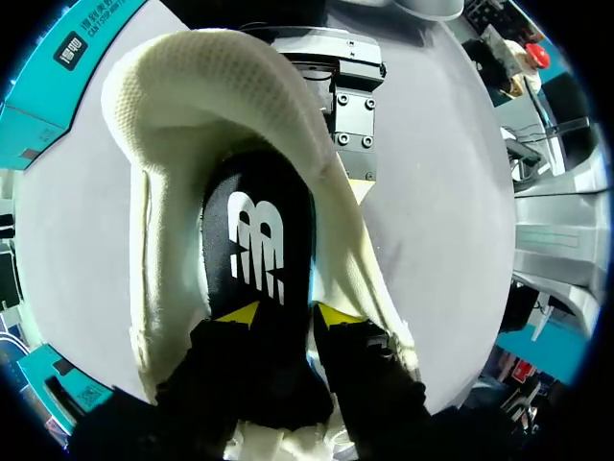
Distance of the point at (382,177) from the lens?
About 14 centimetres.
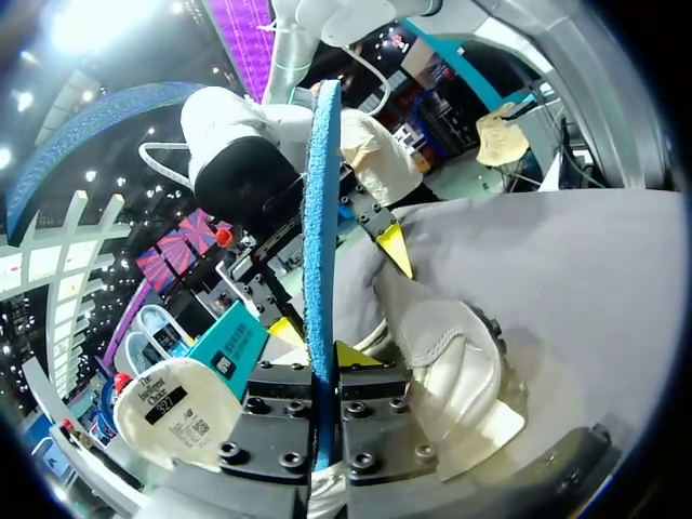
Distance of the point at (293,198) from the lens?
About 17 centimetres.
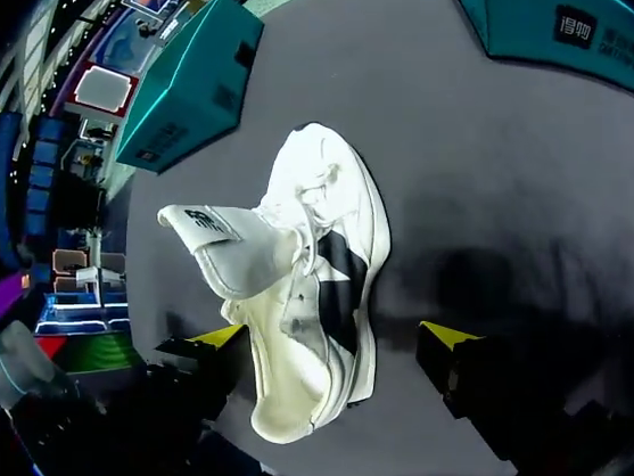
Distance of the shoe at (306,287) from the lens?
About 16 centimetres.
